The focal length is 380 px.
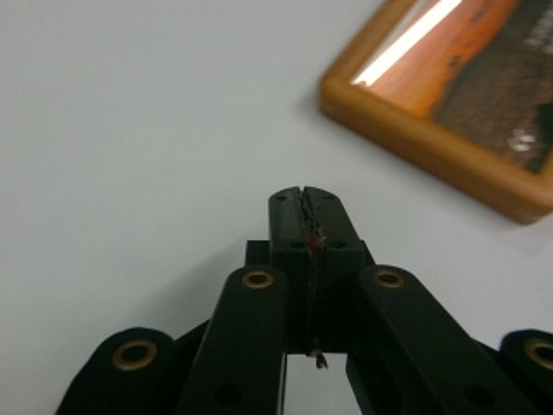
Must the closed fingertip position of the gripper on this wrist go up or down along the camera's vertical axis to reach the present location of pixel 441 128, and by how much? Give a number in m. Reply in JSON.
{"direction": "up", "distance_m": 0.038}

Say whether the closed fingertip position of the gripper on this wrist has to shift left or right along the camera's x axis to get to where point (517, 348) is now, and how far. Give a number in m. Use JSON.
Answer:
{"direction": "right", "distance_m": 0.032}

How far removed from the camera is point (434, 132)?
17.0cm

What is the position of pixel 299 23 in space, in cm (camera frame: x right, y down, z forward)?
(1.6, -12.4, 25.2)

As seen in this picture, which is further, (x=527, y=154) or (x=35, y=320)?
(x=527, y=154)

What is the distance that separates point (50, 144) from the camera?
0.183m

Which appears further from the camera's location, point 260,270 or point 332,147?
point 332,147

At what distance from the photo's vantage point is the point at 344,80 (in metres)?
0.185

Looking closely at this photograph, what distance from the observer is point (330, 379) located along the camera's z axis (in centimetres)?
13.1

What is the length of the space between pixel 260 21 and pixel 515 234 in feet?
0.651

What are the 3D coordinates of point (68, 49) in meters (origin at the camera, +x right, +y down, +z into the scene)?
(-0.129, -0.098, 0.227)

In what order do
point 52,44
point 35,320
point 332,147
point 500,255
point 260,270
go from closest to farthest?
point 260,270 → point 35,320 → point 500,255 → point 332,147 → point 52,44

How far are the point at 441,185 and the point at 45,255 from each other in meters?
0.178

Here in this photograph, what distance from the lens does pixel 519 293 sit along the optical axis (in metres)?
0.153

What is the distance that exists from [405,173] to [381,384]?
0.133 meters

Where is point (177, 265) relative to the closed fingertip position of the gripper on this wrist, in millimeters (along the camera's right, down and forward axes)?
(-47, 21, 39)

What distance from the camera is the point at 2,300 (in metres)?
0.140

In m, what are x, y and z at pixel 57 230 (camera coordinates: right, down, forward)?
(-0.093, 0.010, 0.157)

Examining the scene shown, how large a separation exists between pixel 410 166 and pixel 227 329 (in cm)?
15.1

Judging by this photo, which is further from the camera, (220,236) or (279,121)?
(279,121)

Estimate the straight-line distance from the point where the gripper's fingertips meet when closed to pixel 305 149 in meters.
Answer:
0.084

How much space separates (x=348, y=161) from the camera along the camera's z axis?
186mm

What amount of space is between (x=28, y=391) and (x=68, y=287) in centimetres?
3.7

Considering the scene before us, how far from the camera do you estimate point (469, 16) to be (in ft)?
0.644

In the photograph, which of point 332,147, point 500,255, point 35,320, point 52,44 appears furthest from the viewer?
point 52,44

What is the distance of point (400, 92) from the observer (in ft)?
0.597

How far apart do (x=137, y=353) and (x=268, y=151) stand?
0.453ft
